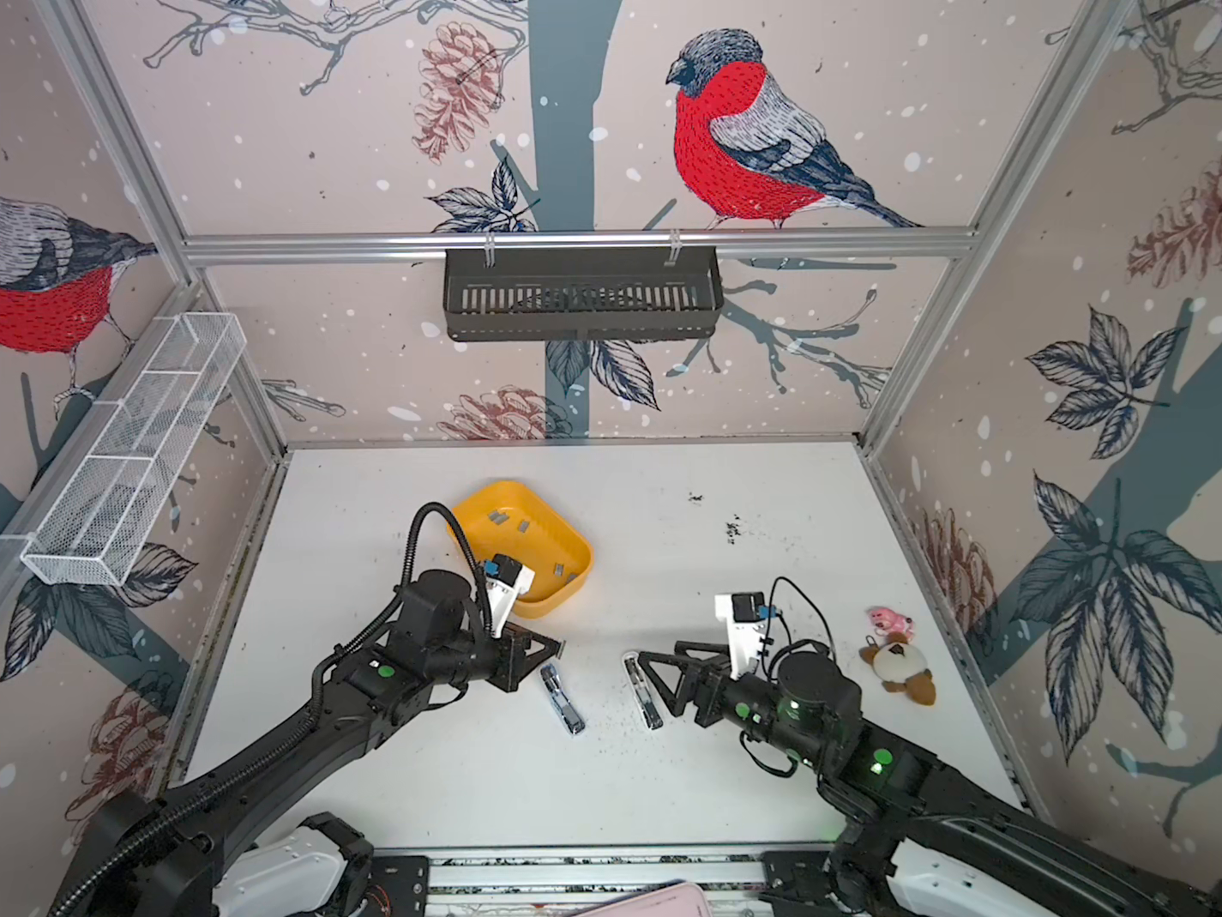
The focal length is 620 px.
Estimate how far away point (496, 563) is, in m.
0.729
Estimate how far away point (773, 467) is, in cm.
120.8
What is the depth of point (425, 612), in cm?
61.9
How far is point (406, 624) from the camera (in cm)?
63.1
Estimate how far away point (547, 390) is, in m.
1.196
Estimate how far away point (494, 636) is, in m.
0.713
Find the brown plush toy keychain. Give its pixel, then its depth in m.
(888, 653), 0.916 m
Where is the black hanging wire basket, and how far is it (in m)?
(543, 296), 1.074 m
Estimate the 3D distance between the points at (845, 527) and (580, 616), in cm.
50.7
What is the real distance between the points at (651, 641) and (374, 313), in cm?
71.4
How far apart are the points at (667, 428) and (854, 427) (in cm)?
37.7
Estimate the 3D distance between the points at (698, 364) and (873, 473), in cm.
42.7
